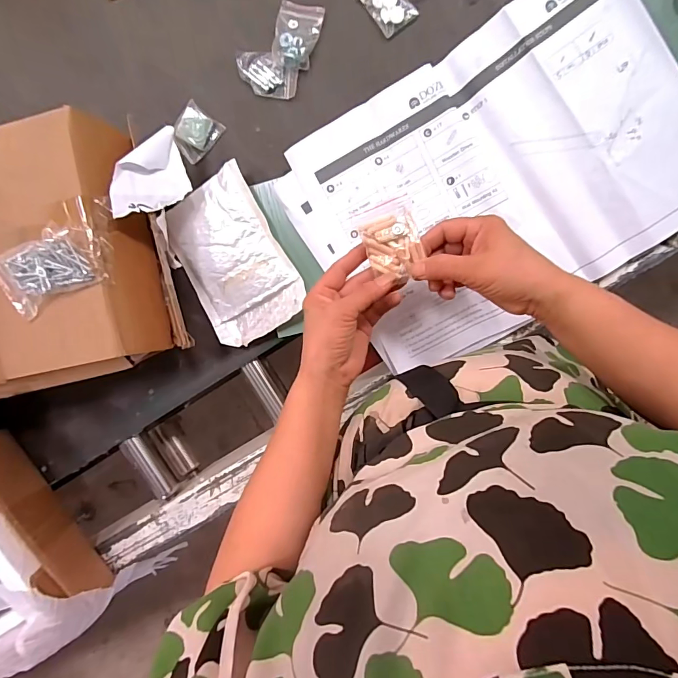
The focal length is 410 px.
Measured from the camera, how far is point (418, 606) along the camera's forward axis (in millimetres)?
179

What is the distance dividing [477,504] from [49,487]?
598mm

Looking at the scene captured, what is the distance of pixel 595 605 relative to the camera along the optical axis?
0.537ft

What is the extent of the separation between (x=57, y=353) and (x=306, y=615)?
1.170 ft

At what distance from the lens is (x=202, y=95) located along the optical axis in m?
0.464

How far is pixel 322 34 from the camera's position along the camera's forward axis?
1.470 feet

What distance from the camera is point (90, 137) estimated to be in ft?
1.373

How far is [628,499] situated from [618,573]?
0.032m

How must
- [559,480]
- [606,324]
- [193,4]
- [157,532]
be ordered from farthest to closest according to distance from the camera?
[157,532] → [193,4] → [606,324] → [559,480]

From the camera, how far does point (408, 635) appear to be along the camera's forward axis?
17.2 centimetres

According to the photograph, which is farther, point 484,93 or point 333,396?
point 484,93

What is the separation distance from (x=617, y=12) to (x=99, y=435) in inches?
29.33

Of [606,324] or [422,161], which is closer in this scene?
[606,324]

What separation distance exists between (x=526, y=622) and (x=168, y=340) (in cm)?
42.3

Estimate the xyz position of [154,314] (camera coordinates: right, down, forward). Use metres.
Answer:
(-0.202, -0.027, 0.453)

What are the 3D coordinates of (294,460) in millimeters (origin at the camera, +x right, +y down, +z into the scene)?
(-37, 103, 351)

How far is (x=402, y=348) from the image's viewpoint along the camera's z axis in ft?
1.547

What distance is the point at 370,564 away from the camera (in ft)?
0.657

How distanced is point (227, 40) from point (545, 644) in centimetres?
57.2

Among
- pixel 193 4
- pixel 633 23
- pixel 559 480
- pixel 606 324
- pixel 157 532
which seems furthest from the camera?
pixel 157 532

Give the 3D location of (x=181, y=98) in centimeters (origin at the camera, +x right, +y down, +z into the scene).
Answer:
(-17.6, -27.0, 46.5)

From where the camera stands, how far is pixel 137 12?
0.477 m
